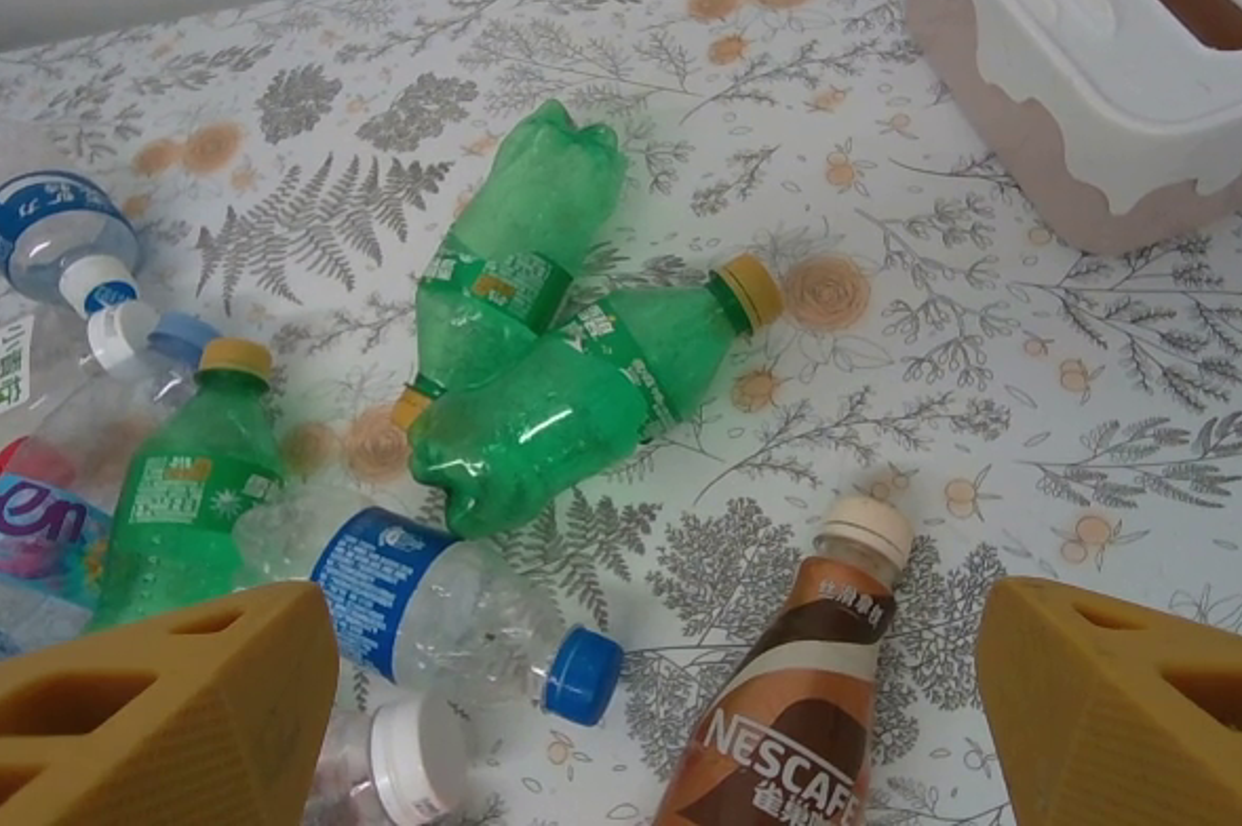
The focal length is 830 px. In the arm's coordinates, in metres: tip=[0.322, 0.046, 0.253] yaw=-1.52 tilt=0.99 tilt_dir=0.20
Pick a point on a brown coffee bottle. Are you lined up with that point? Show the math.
Brown coffee bottle: at (787, 721)
Where the gripper would land if lowered straight down: (792, 723)
Gap right in the image ~ -0.001 m
Gap up in the image ~ 0.000 m
Image right, in the arm's axes = (cos(yaw), sin(yaw)) = (cos(-1.52), sin(-1.52)) = (0.051, -0.999)
Image up, in the arm's axes = (-sin(yaw), cos(yaw)) = (0.999, 0.051)
Move = gap right * image right + gap up * image up = -0.001 * (0.051, -0.999) + 0.000 * (0.999, 0.051) = (0.000, 0.001) m
Target = tip + move = (0.322, 0.046) + (0.000, 0.001) = (0.322, 0.047) m
Distance to move = sqrt(0.000**2 + 0.001**2) = 0.001 m
Lined up (within 0.02 m)? 0.001 < 0.02, so yes
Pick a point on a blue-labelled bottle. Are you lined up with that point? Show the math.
Blue-labelled bottle: at (429, 605)
Where the gripper would land if lowered straight down: (792, 723)
Gap right in the image ~ -0.123 m
Gap up in the image ~ 0.038 m
Image right, in the arm's axes = (cos(yaw), sin(yaw)) = (cos(-1.52), sin(-1.52)) = (0.051, -0.999)
Image up, in the arm's axes = (-sin(yaw), cos(yaw)) = (0.999, 0.051)
Move = gap right * image right + gap up * image up = -0.123 * (0.051, -0.999) + 0.038 * (0.999, 0.051) = (0.032, 0.125) m
Target = tip + move = (0.322, 0.046) + (0.032, 0.125) = (0.354, 0.171) m
Distance to move = sqrt(0.032**2 + 0.125**2) = 0.129 m
Lined up (within 0.02 m)? 0.129 >= 0.02, so no
